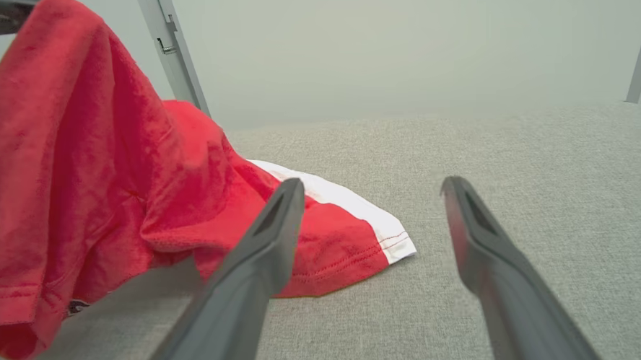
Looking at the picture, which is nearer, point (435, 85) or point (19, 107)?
point (19, 107)

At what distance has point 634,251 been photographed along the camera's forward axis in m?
0.213

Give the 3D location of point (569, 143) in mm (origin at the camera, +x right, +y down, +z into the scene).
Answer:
(249, -35, 327)

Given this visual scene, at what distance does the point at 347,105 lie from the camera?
0.762 metres

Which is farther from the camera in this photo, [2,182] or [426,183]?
[426,183]

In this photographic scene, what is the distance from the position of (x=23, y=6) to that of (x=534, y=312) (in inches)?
9.36

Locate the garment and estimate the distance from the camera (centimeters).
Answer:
(80, 175), 20.2 centimeters

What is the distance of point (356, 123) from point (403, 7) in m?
0.326

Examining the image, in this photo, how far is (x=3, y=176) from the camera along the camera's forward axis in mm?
182

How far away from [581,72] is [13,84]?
2.686ft

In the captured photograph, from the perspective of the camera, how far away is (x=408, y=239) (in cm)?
24.7

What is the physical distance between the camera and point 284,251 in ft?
0.292

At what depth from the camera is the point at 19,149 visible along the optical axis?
18.1cm

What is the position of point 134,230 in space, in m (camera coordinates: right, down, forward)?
(-0.110, 0.030, 0.227)

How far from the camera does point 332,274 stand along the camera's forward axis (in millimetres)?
232

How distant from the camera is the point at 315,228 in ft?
0.780

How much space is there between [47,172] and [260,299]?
16.3 cm

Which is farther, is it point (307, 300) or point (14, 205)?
point (307, 300)
